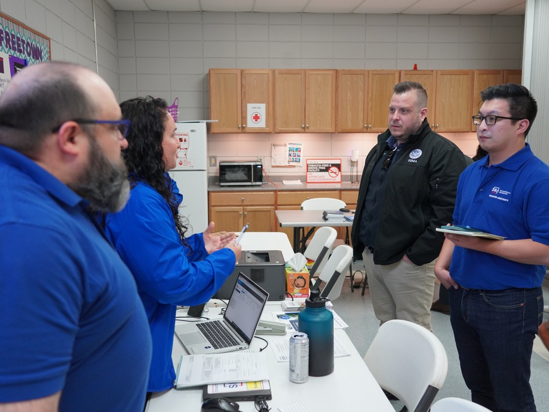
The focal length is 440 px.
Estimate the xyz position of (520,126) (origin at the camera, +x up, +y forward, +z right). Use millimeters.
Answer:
(314, 1748, 977)

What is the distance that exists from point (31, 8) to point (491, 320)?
359 centimetres

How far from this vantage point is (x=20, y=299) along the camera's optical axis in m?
0.60

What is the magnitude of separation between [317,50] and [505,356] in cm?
496

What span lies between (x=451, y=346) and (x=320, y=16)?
14.7 ft

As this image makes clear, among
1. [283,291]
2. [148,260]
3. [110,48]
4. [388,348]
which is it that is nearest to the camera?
[148,260]

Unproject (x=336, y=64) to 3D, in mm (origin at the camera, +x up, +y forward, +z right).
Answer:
(1921, 5950, 846)

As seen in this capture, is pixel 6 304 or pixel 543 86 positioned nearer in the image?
pixel 6 304

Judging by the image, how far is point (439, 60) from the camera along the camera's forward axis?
606cm

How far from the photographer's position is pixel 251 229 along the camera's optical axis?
558cm

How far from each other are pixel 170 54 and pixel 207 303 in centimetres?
456

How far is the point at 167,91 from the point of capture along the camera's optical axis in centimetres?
587

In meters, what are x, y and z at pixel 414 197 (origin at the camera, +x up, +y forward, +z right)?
(0.04, 2.37, 0.76)

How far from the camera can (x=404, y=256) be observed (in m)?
2.41

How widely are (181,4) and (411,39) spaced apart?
10.1 feet

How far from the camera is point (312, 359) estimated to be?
1409mm

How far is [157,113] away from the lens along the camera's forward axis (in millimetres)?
1437

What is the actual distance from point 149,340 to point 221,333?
87 centimetres

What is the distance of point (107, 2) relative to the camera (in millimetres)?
5255

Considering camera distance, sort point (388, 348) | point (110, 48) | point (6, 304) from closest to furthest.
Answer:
point (6, 304) → point (388, 348) → point (110, 48)

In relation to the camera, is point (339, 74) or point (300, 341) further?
point (339, 74)

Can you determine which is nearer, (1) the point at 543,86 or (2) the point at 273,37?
(1) the point at 543,86

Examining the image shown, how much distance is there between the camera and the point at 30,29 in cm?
311
